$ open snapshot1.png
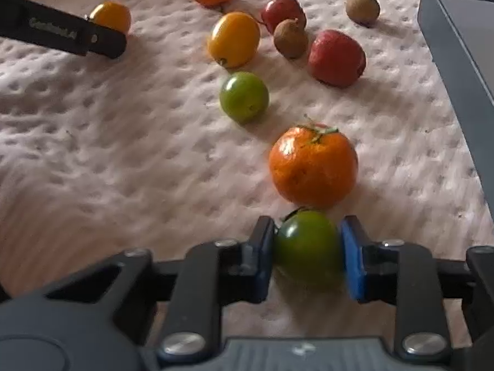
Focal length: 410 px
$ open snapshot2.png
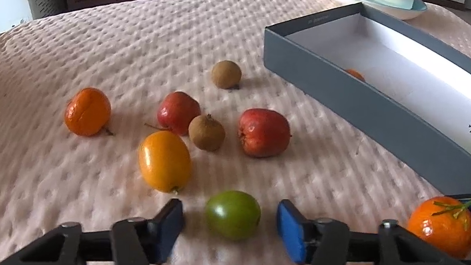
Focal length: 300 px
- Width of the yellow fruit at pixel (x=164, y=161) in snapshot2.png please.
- approximately 3.1 centimetres
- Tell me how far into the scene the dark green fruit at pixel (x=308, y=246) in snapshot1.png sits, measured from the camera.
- approximately 12.7 centimetres
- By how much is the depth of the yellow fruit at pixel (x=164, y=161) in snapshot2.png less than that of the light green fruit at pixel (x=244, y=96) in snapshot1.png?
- 4.7 centimetres
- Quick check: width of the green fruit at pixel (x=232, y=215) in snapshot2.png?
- approximately 3.0 centimetres
